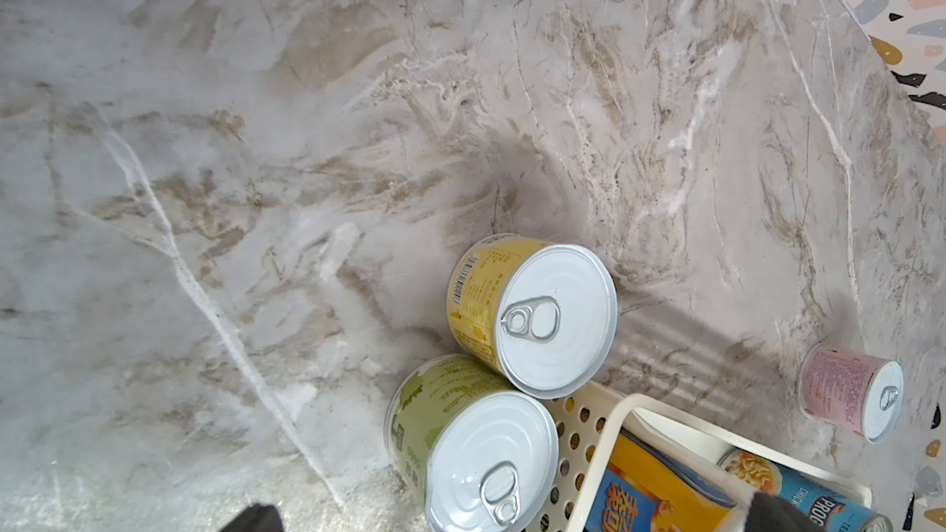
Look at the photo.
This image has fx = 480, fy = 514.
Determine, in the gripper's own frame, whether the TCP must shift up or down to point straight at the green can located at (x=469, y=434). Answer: down
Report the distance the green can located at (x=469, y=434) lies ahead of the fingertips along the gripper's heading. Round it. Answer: 0.10 metres
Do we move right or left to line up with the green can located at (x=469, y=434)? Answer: left
